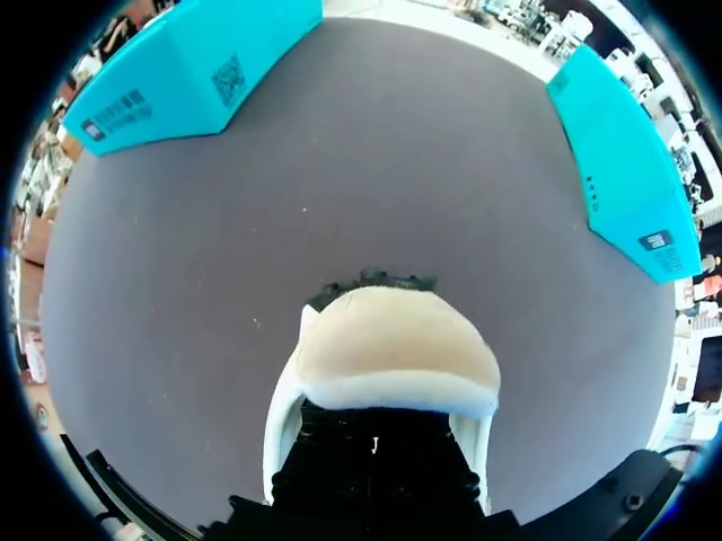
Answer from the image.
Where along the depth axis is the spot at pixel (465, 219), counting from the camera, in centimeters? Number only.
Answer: 17.3
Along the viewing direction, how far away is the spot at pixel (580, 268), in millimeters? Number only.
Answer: 183
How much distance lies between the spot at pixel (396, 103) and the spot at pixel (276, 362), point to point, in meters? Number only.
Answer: 0.246
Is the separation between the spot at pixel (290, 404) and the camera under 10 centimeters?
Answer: Yes.
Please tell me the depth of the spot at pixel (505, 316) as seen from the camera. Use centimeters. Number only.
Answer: 16.5
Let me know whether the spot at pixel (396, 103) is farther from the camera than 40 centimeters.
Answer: No.
